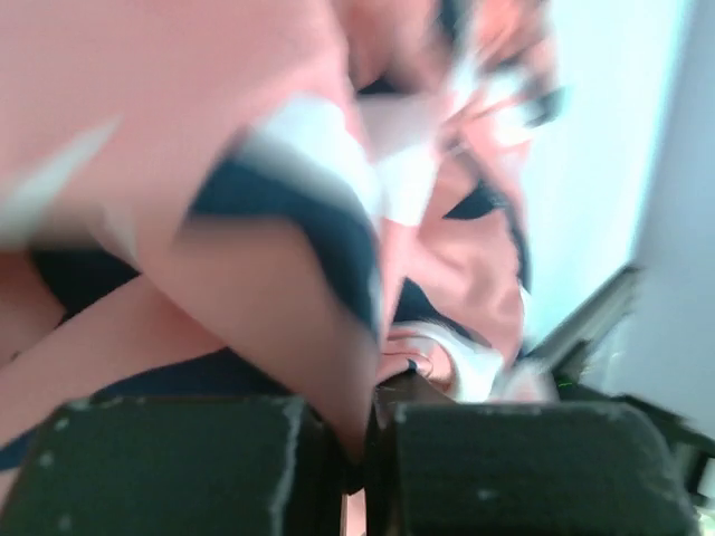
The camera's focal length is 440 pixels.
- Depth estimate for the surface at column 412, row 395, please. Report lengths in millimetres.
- 80 millimetres
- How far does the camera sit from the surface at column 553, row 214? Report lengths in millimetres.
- 408 millimetres
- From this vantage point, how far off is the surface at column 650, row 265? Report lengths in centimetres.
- 66.9 centimetres
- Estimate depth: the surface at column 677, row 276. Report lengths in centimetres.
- 64.9 centimetres
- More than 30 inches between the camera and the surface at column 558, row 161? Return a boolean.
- false
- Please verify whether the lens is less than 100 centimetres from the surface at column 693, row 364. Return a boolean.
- true
